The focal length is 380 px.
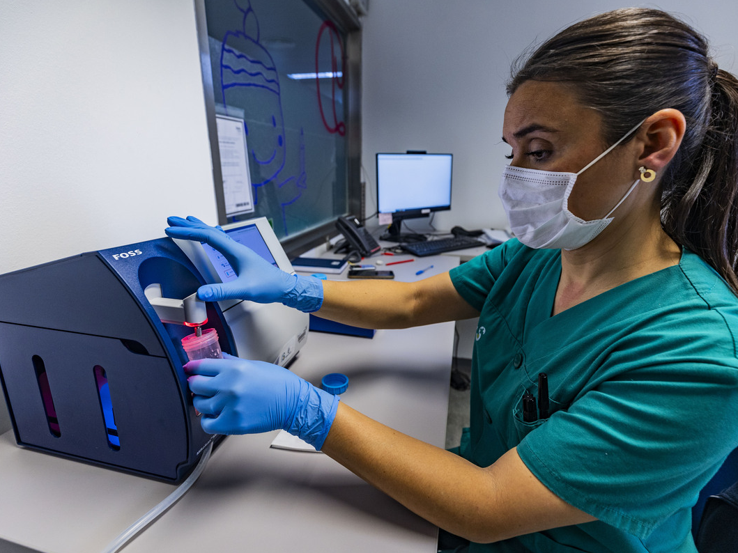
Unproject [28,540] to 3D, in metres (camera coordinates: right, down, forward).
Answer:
(-0.43, 0.33, 0.48)

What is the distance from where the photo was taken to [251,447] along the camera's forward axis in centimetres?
67

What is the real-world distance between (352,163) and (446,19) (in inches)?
40.4

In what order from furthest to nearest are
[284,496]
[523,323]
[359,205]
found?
[359,205]
[523,323]
[284,496]

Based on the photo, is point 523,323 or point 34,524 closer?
point 34,524

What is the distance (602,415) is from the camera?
1.60 ft

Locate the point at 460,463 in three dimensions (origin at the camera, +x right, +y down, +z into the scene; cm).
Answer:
(13, 27, 55)

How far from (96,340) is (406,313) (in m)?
0.69

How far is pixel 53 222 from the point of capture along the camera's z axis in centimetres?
71

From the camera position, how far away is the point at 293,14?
68.6 inches

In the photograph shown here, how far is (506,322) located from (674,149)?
0.42m

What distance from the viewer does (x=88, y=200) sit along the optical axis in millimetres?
768

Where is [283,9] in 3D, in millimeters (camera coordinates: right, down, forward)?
(-372, -1171, 1656)

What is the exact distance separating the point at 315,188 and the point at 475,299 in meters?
1.39

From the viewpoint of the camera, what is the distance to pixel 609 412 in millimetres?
485

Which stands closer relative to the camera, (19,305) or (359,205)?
(19,305)

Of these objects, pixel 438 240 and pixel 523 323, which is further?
pixel 438 240

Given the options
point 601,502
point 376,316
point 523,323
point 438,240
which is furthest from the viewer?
point 438,240

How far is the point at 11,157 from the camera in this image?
0.64 metres

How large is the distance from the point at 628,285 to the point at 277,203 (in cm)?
139

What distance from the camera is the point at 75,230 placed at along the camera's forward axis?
75cm

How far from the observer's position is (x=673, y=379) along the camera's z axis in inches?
18.6

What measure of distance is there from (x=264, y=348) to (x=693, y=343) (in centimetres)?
69
